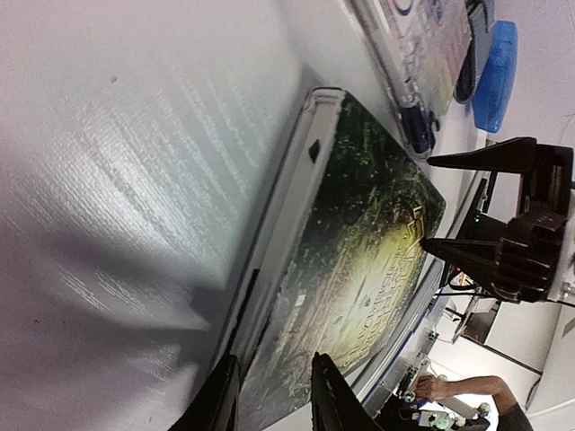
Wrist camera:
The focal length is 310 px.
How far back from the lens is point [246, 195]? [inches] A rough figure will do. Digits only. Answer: 3
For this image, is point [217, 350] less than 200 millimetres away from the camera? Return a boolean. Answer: true
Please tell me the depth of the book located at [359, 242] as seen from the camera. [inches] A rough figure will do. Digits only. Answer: 5
